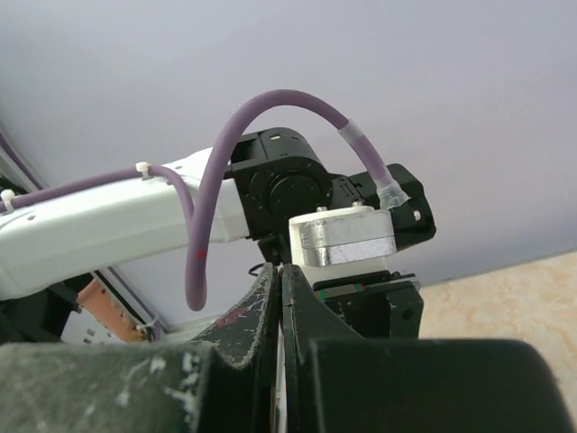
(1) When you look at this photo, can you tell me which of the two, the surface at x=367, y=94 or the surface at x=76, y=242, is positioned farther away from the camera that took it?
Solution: surface at x=367, y=94
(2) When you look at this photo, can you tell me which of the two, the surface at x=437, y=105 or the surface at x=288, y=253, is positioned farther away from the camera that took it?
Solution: surface at x=437, y=105
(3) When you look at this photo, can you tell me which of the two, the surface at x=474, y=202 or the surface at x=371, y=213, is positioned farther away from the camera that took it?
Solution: surface at x=474, y=202
